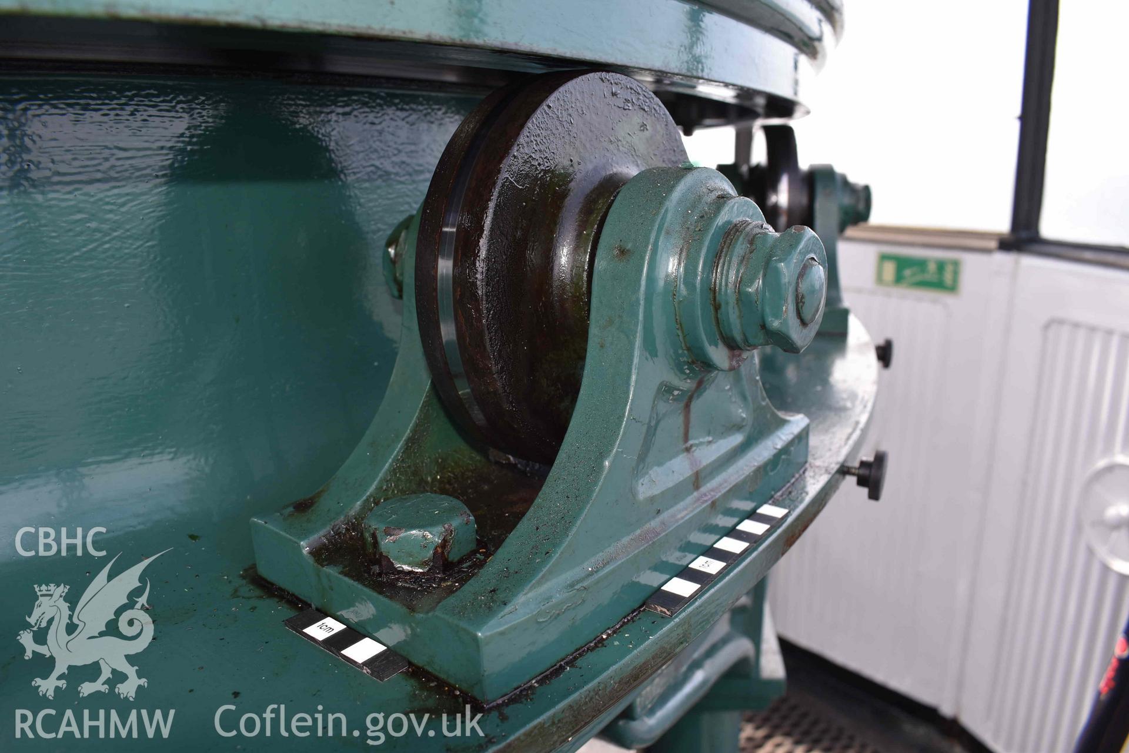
The estimated depth of the large hexagonal bolt head at [770, 287] from the camera is 41.7 centimeters.
The estimated depth of the dark metal roller at [527, 248] from the camera is 45.5 centimeters.
The estimated depth of the spot at [488, 644] from the camera is 37.8 centimeters.
The estimated depth of the black and white scale bar at [715, 560] from the camera is 47.0 centimeters.
The estimated depth of the spot at [376, 206] from the camera is 55.6 centimeters.
The estimated depth of the spot at [219, 544] from the camera is 50.0 centimeters.
